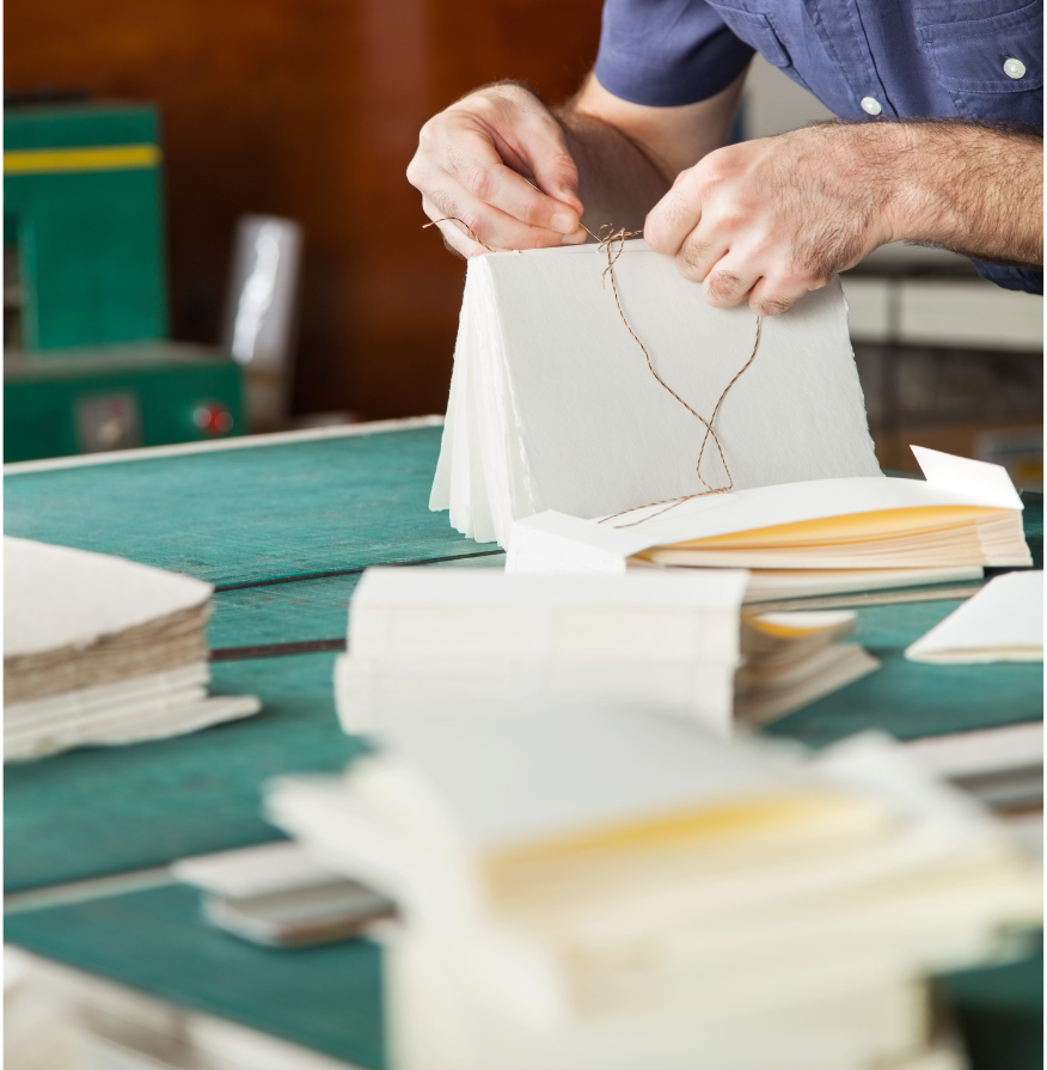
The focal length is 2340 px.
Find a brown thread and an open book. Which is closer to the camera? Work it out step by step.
Brown thread: at (613, 255), depth ≈ 116.2 cm
Open book: at (804, 532), depth ≈ 103.6 cm
Depths: 103.6 < 116.2
Closer: open book
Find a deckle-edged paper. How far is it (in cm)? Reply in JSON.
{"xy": [610, 402], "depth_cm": 113.4}
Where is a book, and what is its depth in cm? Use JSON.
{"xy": [583, 644], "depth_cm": 83.7}
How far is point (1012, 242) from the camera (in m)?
1.19
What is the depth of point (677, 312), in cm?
116.9
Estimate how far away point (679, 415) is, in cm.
114.9
